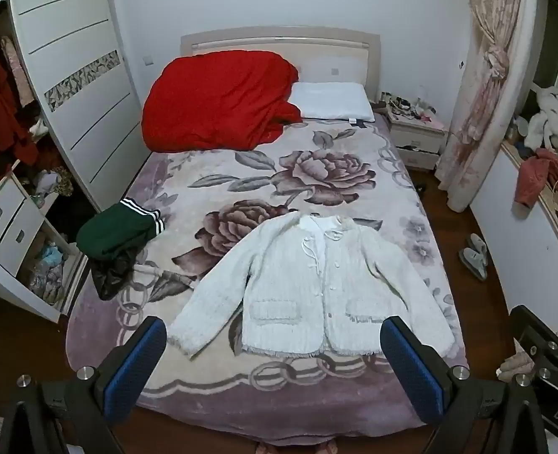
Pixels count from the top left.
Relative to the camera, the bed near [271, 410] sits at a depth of 53.9 centimeters.
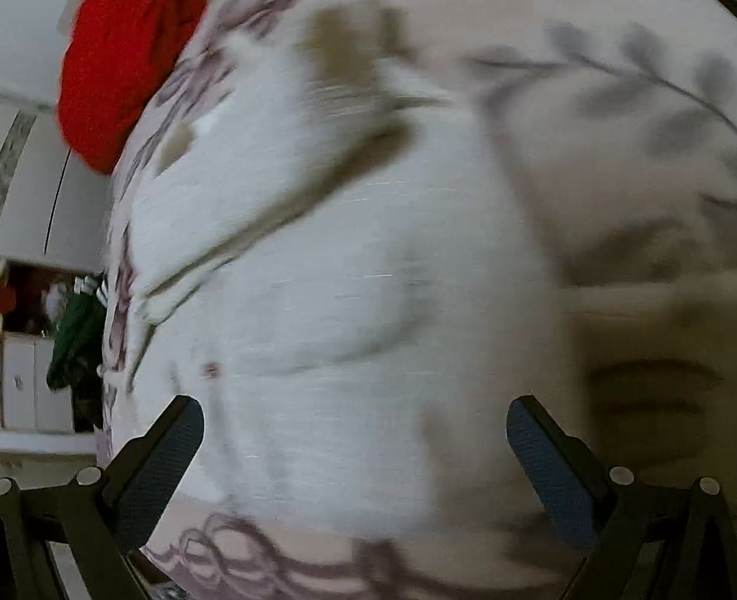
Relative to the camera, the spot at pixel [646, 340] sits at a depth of 11.9 centimeters.
